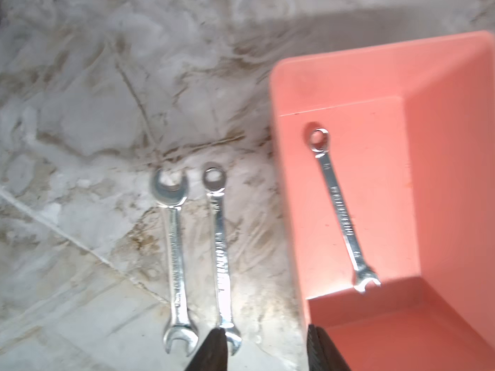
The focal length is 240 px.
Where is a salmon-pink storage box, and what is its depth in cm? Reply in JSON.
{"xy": [405, 102], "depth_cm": 23.3}
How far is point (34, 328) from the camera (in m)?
0.22
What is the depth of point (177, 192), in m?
0.22
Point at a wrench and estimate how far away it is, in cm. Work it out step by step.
Pixel: (365, 275)
Opposite edges: (313, 130), (366, 284)
Span in the image = √((366 − 313)² + (284 − 130)²) = 163 px
Real span ≈ 15.5 cm
Depth = focal length × real span / span in the image = 240 × 15.5 / 163 = 22.8 cm
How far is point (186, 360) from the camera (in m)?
0.24
